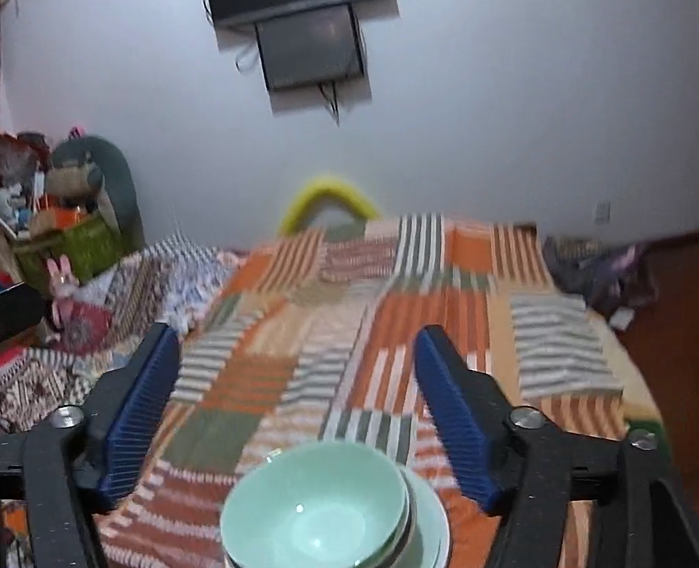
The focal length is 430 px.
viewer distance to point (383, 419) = 18 in
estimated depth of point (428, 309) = 25 in
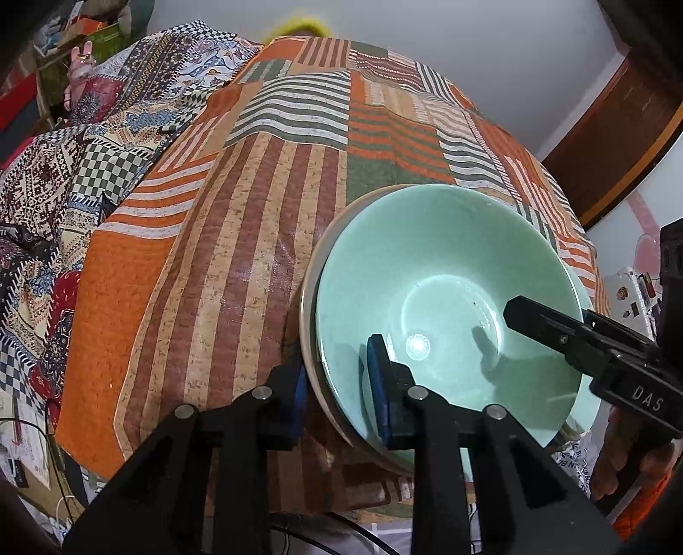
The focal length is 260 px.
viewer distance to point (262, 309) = 5 in
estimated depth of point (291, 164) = 7 in
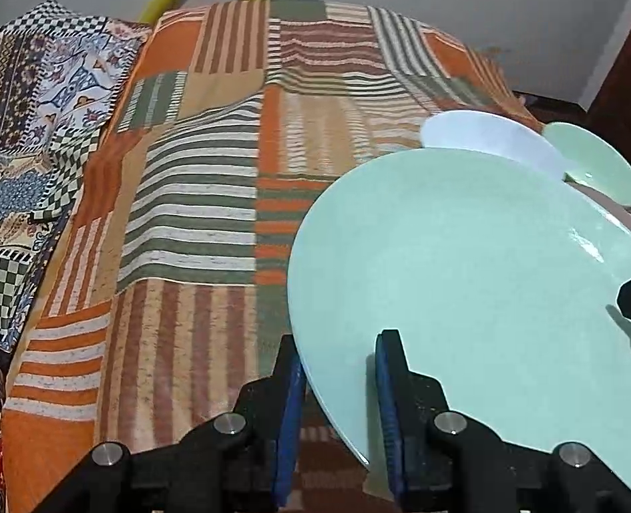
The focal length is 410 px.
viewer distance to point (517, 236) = 6 in
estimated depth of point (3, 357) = 12 in
